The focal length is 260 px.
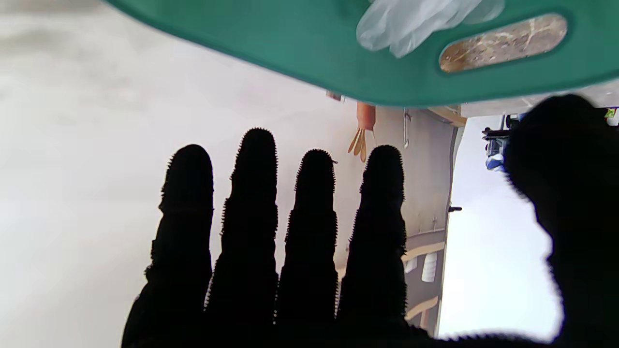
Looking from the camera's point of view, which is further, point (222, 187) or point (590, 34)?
point (222, 187)

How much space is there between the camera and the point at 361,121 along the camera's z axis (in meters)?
0.64

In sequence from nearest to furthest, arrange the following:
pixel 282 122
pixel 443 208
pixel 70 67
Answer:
pixel 70 67
pixel 282 122
pixel 443 208

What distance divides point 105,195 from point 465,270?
1.19 m

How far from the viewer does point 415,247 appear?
0.81 meters

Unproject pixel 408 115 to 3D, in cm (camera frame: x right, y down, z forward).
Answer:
(30.6, -16.4, 75.0)

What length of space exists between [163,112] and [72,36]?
0.12 meters

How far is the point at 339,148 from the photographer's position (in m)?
0.59

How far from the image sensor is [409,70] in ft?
0.76

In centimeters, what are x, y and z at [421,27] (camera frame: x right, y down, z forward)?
(9.1, -10.9, 19.7)

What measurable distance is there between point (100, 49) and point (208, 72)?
5.26 inches

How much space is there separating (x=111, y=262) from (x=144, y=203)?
0.271 ft

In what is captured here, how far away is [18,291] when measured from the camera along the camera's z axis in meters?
0.28

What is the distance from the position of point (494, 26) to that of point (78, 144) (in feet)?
1.37

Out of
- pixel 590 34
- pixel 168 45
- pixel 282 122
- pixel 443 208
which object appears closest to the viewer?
pixel 590 34

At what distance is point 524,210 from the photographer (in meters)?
0.98

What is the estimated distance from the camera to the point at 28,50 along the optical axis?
0.27 meters

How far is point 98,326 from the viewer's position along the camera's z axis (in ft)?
1.07

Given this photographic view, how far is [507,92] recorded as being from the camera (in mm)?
183

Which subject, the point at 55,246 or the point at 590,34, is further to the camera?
the point at 55,246

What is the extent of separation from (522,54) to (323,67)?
1.225 ft

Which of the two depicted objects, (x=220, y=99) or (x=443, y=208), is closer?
(x=220, y=99)

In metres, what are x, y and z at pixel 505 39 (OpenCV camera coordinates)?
(0.282, -0.183, 0.358)
